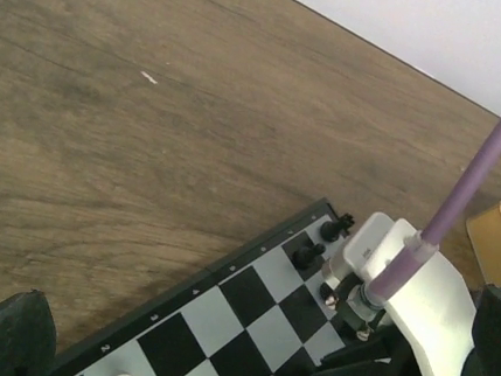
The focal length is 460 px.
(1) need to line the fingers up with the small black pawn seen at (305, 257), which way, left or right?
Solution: right
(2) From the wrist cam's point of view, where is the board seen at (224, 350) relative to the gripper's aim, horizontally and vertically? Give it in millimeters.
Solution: left by 23; down by 153
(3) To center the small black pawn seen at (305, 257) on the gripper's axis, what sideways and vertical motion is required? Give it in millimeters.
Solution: right by 32; down by 142
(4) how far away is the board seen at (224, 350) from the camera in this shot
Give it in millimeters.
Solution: 274
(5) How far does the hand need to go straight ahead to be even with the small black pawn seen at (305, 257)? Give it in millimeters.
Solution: 202
